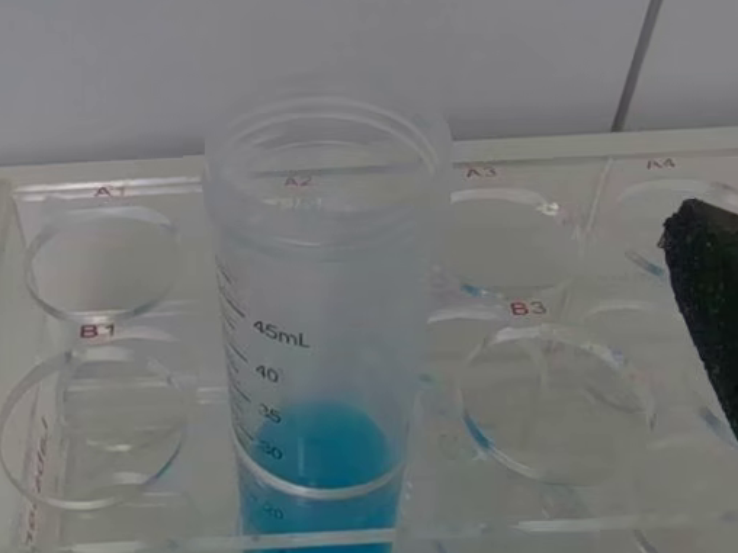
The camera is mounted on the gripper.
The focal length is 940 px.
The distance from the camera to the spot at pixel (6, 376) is 23.8 cm.
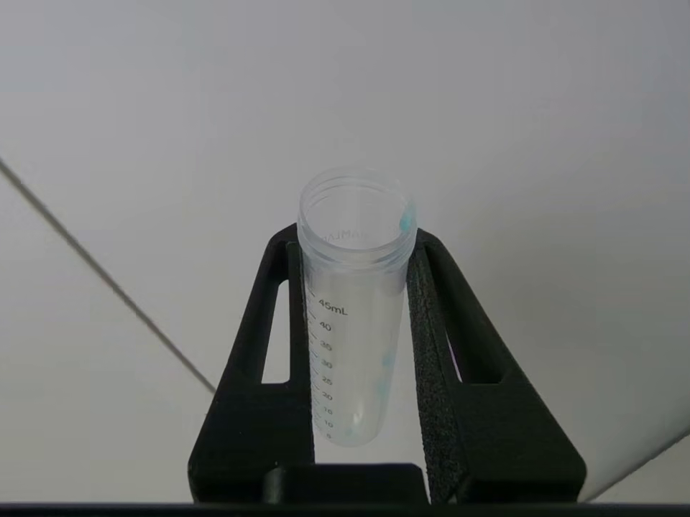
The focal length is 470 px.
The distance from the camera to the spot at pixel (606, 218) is 33.0 cm.
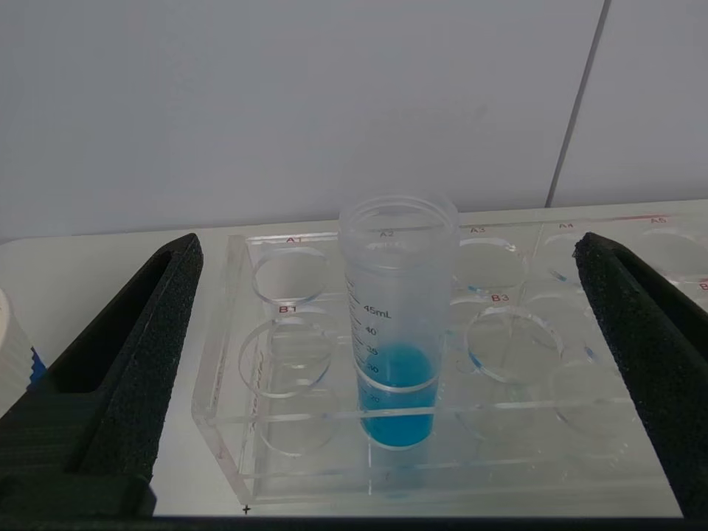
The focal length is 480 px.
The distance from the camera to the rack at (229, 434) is 20.2 cm.
